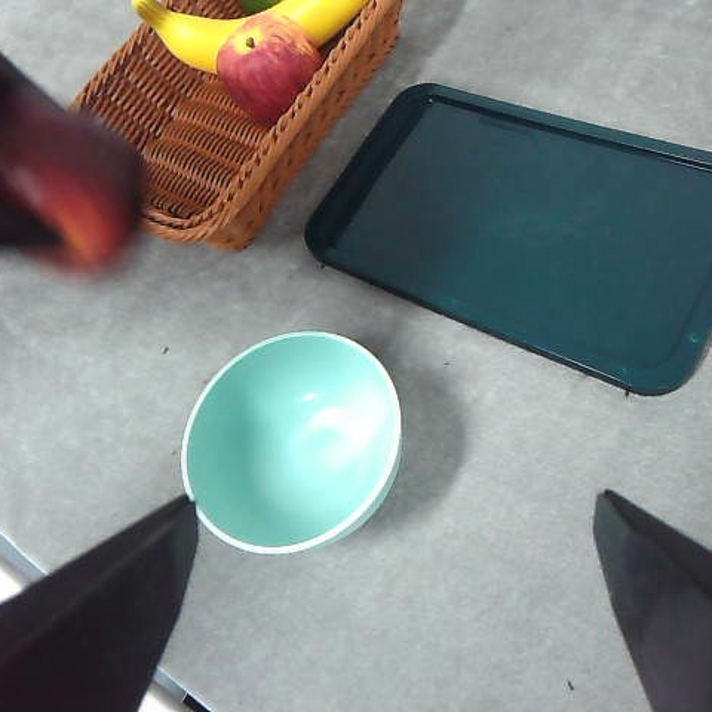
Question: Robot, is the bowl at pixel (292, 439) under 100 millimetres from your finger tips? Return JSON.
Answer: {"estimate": false}

